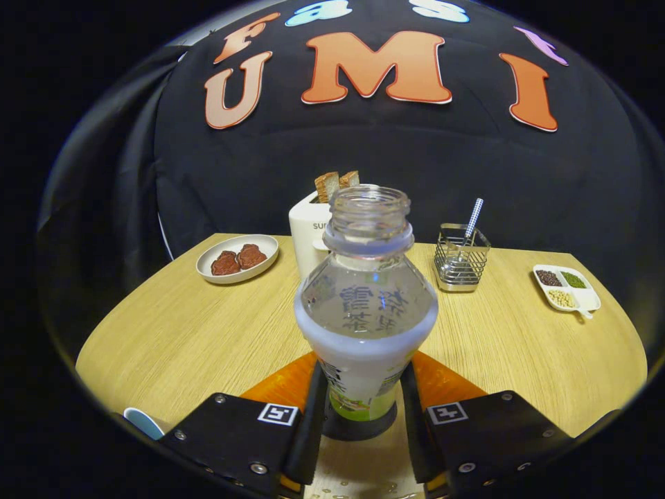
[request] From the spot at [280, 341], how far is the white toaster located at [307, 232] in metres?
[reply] 0.161
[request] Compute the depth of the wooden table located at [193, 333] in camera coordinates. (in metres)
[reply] 0.275
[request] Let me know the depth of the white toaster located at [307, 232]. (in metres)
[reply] 0.275
